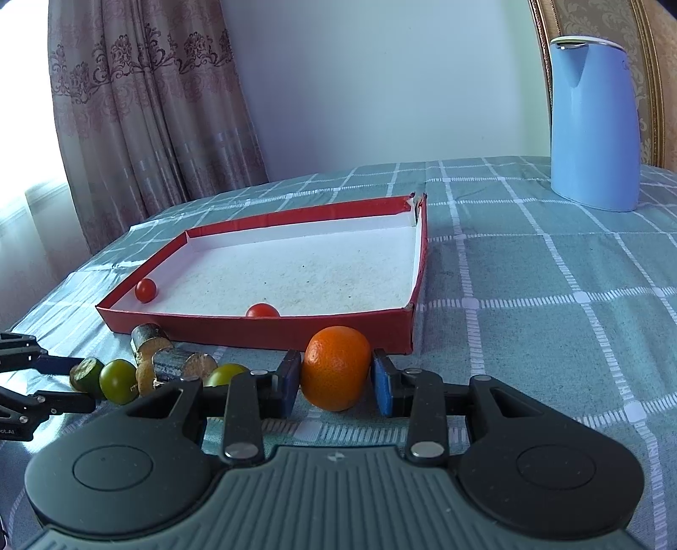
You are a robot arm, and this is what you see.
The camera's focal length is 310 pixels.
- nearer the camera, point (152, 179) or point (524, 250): point (524, 250)
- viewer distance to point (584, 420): 11.2 cm
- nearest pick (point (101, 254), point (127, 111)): point (101, 254)
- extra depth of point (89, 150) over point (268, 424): 61.0 cm
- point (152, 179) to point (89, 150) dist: 27.5 cm
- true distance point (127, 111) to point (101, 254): 55.6 cm
